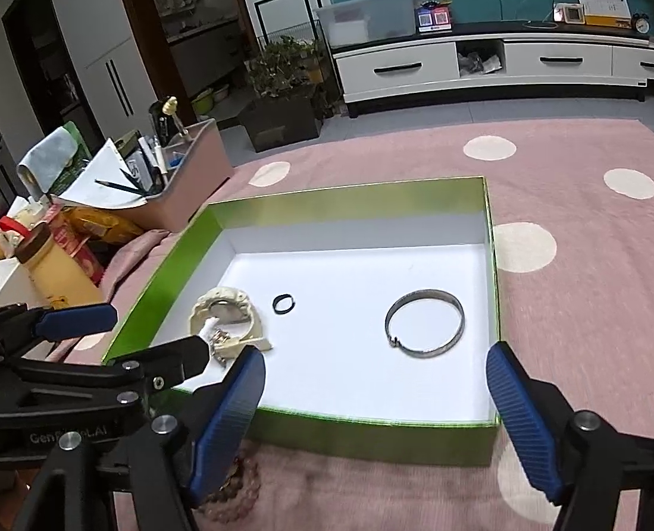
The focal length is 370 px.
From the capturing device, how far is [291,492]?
0.206 meters

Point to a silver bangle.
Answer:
(425, 323)

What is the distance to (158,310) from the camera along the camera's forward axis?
0.994 feet

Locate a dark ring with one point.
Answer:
(285, 303)

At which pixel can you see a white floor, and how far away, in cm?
(324,284), 33.8 cm

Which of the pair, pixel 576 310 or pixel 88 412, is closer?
pixel 88 412

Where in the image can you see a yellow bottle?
(59, 269)

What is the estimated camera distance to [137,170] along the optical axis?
510 millimetres

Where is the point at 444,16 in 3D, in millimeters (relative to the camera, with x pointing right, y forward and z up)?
(535, 1423, 1225)

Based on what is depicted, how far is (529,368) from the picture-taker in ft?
0.707

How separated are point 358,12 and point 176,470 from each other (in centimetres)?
186.9

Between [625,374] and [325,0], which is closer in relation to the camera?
[625,374]

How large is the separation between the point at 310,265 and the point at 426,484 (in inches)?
9.10

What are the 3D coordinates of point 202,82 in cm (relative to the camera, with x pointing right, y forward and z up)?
(-119.5, 292.6, 163.7)

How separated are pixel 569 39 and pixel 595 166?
1.529 metres

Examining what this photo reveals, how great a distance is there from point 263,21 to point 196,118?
1150mm

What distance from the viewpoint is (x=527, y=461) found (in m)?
0.071

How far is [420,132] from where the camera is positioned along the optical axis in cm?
49.9

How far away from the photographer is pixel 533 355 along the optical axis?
0.221m

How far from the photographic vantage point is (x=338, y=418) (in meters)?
0.160

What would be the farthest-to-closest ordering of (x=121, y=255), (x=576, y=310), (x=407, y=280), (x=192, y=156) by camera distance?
(x=192, y=156) → (x=121, y=255) → (x=407, y=280) → (x=576, y=310)

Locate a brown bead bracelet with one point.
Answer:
(231, 486)

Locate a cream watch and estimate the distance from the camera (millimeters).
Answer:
(228, 317), 326 millimeters
